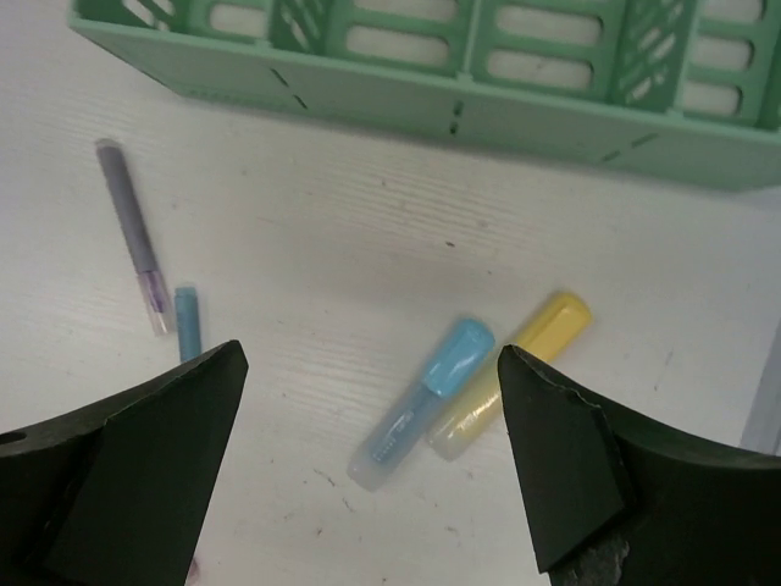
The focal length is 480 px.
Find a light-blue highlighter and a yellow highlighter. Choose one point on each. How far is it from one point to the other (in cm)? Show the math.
Light-blue highlighter: pixel (467, 344), depth ≈ 26.8 cm
Yellow highlighter: pixel (565, 316), depth ≈ 26.2 cm
Difference in the image plane ≈ 5.5 cm
Depth difference = 26.8 - 26.2 = 0.6 cm
Distance = √(difference in the image plane² + depth difference²) = √(5.5² + 0.6²) = 5.5 cm
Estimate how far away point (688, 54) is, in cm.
17.4
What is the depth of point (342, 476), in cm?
29.6
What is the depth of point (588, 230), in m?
0.27
